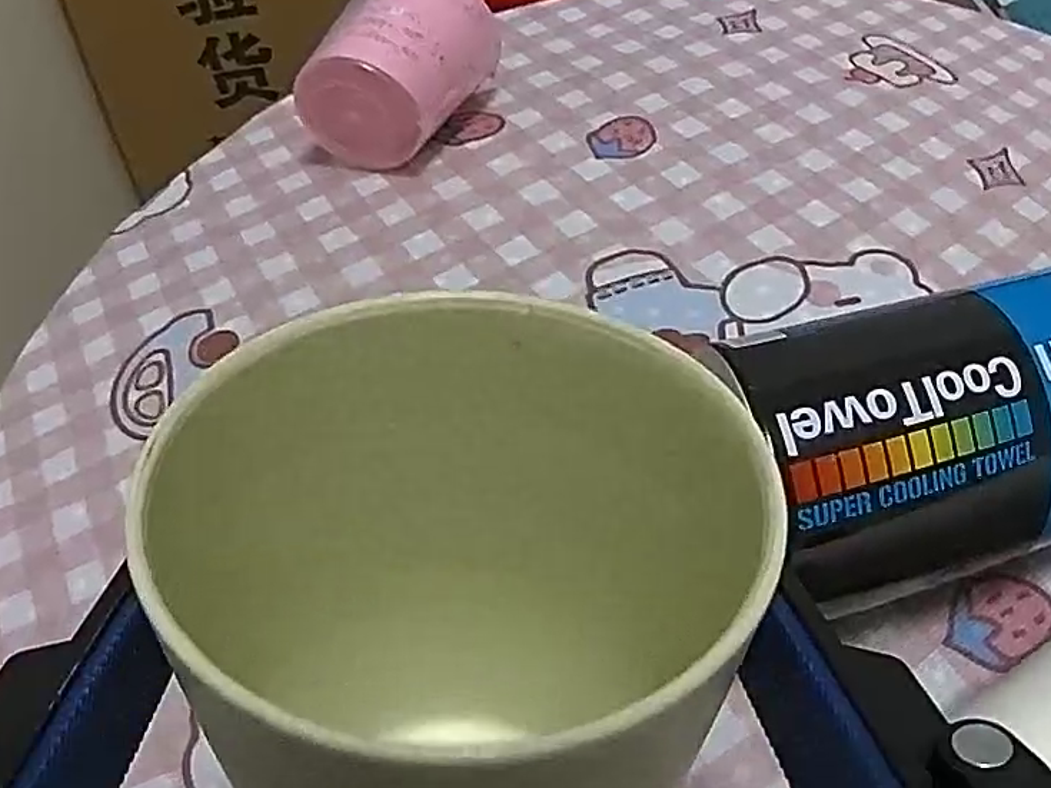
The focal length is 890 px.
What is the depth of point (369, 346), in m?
0.127
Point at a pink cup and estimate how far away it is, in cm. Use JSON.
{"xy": [399, 63], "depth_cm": 31.8}
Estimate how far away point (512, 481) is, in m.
0.136
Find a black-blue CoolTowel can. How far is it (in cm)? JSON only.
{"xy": [951, 436], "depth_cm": 14.9}
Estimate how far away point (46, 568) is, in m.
0.234
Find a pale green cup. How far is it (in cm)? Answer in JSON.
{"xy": [462, 635], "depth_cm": 14.7}
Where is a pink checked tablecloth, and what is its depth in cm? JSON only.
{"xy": [594, 150], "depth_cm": 33.7}
